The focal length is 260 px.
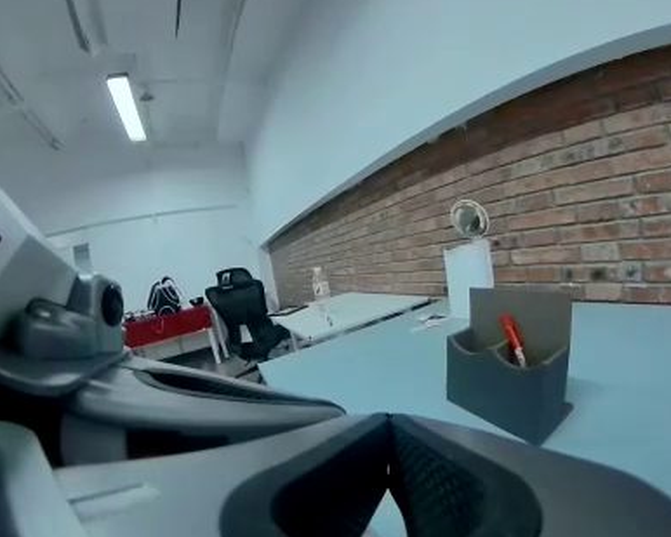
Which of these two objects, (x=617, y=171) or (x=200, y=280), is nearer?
(x=617, y=171)

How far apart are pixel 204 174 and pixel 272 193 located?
175.2 centimetres

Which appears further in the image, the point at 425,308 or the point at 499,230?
the point at 425,308

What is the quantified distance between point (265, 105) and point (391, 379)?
3.273 meters

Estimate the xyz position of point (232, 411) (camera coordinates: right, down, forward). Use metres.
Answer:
(-0.039, 0.050, 0.086)

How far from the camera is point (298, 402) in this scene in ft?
0.370

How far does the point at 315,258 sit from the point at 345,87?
1.388 m

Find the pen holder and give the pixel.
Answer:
(510, 362)

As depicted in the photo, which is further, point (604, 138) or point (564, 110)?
point (564, 110)

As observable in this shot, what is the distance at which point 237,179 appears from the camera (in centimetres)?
402.7

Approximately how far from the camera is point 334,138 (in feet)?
4.832

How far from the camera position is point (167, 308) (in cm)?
302.3

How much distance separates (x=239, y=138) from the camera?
153.23 inches

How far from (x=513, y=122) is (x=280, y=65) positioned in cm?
242.5

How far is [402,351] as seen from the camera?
0.565 metres

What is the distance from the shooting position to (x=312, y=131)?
1.745 m

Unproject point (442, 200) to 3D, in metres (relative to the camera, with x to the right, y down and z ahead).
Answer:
(0.427, -0.285, 0.998)

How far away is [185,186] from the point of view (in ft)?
12.310
